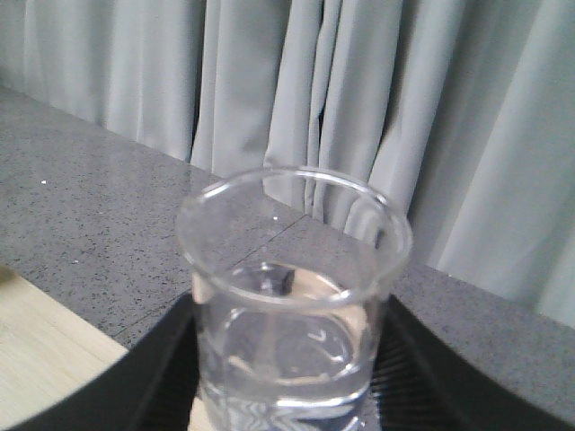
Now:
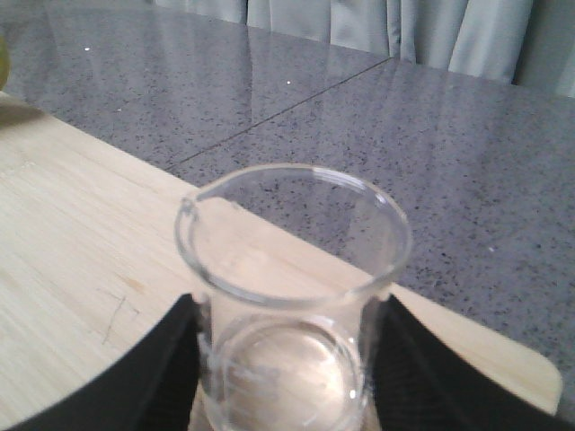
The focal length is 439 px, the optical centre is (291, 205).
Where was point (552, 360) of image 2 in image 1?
out of view
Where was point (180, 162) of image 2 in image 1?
[130, 326]
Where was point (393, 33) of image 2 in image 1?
[308, 197]
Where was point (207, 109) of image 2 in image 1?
[154, 264]
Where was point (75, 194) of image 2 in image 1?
[49, 371]
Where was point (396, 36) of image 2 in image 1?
[310, 199]
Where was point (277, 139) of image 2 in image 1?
hidden
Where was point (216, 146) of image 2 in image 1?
[161, 308]
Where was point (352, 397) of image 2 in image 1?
out of view
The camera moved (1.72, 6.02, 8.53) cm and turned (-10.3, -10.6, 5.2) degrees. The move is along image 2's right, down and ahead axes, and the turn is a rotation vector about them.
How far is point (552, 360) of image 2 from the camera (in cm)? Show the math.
Match in image 1: out of view, so can't triangulate
Depth by eye ≈ 15.4 cm
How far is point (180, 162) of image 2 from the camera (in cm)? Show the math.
Match in image 1: (130, 326)
Lens distortion: small
Without the rotation = (130, 326) rotated by (10.3, 10.6, -5.2) degrees = (228, 250)
Shift in y = 250 - 162 = 88 px
Pixels from centre = 250 - 205 = 45 px
Depth = (focal length × move down - pixels from centre × move ahead) / shift = (439 × 6.02 - 45 × 8.53) / 88 = (2642.78 - 383.85) / 88 = 2258.93 / 88 = 25.7 cm
